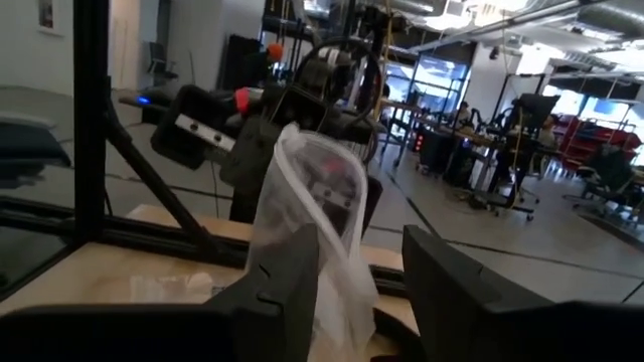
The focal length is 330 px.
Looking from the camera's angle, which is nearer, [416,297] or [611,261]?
[416,297]

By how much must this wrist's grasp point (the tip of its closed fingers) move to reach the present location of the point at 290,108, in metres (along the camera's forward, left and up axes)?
(0.184, 0.041, 0.085)

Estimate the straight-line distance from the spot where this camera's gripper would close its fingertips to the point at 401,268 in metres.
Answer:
0.650

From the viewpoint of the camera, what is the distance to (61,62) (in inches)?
157.91

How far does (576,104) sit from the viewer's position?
456.0cm

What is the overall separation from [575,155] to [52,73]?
6.961 metres

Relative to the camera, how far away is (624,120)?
433.5 centimetres

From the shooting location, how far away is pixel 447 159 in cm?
473.6

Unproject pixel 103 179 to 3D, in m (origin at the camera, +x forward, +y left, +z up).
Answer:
(0.560, 0.383, 0.005)

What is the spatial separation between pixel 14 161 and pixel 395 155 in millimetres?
4439

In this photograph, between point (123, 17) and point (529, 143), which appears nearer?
point (529, 143)

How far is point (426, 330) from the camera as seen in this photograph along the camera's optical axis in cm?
8.2

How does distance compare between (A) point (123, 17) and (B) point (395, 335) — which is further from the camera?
(A) point (123, 17)

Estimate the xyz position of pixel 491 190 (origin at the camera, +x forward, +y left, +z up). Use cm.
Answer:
(419.9, -215.1, -10.7)

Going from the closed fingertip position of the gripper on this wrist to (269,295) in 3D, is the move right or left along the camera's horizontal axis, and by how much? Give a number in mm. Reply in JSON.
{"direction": "left", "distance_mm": 21}

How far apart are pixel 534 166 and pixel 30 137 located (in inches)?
185.11

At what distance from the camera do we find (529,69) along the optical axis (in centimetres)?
467.7

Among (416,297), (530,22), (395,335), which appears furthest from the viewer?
(530,22)

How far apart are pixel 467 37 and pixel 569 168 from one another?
2.353 meters

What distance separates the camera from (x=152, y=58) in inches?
185.98

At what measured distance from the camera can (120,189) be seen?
244.1 cm

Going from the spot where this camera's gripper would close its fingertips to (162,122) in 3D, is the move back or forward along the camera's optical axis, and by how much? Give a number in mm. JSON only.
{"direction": "forward", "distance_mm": 144}

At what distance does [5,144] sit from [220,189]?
1704 millimetres

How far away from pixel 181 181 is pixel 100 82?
8.330ft

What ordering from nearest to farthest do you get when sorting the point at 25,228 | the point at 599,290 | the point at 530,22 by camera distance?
the point at 25,228 → the point at 599,290 → the point at 530,22

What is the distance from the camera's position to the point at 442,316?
73mm

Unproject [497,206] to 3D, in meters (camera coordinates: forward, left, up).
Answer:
(4.049, -2.150, -0.303)
